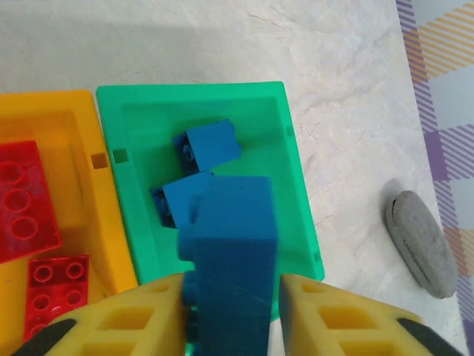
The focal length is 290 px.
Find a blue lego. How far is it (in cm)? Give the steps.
Position in the image: (206, 146)
Opposite edges: (178, 155), (235, 137)
Apparent span = √((235 - 178)² + (155 - 137)²) = 60 px
Real span ≈ 4.6 cm
Depth = focal length · real span / apparent span = 290 · 4.6 / 60 = 22.2 cm
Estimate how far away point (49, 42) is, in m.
0.198
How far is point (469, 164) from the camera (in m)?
0.454
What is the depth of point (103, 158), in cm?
13.9
